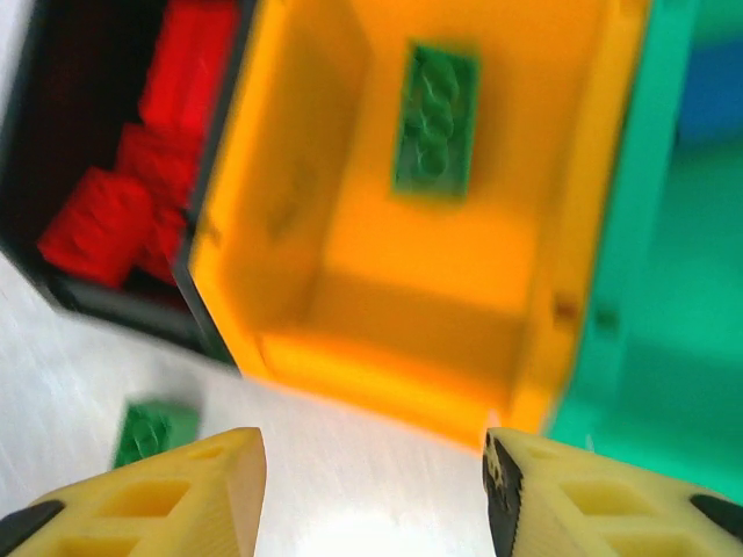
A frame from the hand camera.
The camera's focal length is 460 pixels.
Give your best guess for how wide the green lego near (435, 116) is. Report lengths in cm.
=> Approximately 3.1 centimeters.
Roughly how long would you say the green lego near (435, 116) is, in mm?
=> Approximately 64 millimeters.
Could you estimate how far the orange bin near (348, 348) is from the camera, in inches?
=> Maybe 7.4 inches.
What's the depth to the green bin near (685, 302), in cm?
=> 17.7 centimeters or so.
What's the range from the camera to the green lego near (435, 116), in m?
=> Maybe 0.193 meters.
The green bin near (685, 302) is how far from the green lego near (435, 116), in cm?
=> I get 12.5 centimeters.
